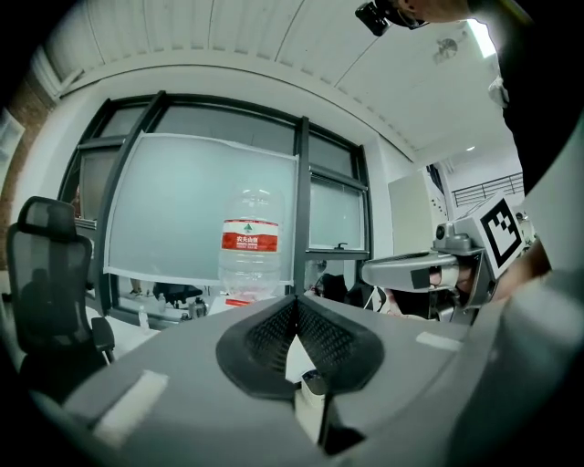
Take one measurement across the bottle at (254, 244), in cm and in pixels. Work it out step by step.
True size ≈ 19.7 cm
Edge pixels: (221, 243), (280, 246)
Apparent size = √((280 − 221)² + (246 − 243)²) = 59 px
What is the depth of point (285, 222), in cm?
117.1
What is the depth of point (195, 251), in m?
0.880
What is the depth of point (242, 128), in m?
1.165
